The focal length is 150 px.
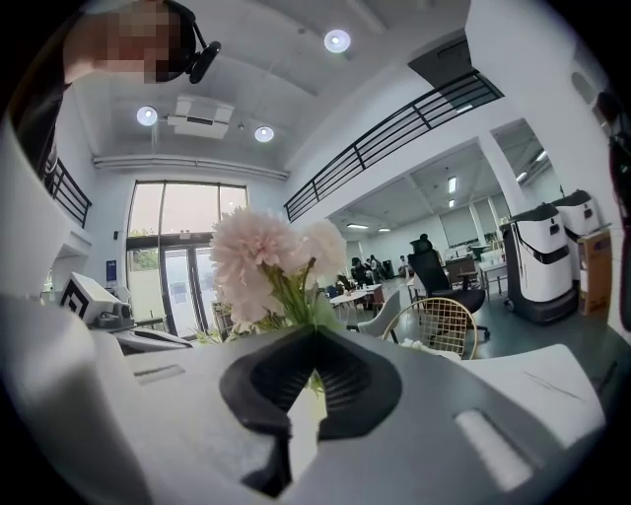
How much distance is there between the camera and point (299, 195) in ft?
15.21

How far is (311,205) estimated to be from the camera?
4.26 meters

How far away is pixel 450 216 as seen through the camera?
466.8 centimetres

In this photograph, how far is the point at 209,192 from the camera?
12.565ft

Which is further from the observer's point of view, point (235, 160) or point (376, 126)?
point (235, 160)

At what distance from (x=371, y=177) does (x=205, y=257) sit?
4480mm

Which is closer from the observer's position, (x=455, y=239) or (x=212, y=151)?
(x=212, y=151)

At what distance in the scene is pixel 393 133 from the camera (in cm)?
229.3

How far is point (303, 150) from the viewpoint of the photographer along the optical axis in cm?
415.2

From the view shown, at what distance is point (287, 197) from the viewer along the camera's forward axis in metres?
5.15

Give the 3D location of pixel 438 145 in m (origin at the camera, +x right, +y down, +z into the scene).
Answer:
(1.940, -1.717, 1.674)

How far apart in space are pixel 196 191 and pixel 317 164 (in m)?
3.74

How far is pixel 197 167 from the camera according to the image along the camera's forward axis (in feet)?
11.15

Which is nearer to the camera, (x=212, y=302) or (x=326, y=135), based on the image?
(x=212, y=302)

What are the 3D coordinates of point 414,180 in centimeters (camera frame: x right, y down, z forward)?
(221.4, -165.1, 283.2)

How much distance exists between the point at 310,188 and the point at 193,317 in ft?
15.58

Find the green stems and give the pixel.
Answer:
[296,286]

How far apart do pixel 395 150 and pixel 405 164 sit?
1.163 feet
